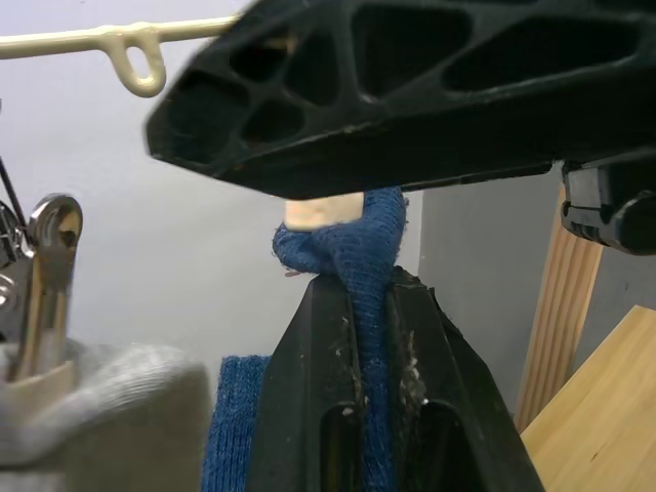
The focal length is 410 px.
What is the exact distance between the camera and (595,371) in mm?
370

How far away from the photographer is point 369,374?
2.90 inches

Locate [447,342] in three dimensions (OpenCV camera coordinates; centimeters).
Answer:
(2.1, 1.7, 6.8)

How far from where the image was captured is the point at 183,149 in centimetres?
6.5

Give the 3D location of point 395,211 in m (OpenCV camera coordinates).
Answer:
(0.016, -0.008, 0.094)

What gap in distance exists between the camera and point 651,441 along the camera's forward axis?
29.8 centimetres

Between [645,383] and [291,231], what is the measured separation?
1.309 feet

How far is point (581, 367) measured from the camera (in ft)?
1.235

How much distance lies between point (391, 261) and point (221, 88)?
0.151 feet

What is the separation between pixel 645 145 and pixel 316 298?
0.205 feet

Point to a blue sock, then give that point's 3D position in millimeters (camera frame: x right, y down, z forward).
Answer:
(364,241), at (8, -1, 83)

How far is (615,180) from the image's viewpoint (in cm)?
9.4

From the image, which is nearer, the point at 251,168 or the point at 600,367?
the point at 251,168

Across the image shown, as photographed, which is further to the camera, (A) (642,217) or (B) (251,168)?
(A) (642,217)

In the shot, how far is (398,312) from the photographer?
73 millimetres

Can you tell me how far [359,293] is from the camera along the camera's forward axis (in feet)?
0.260

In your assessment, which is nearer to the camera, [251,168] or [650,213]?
[251,168]

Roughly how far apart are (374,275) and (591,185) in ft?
0.217
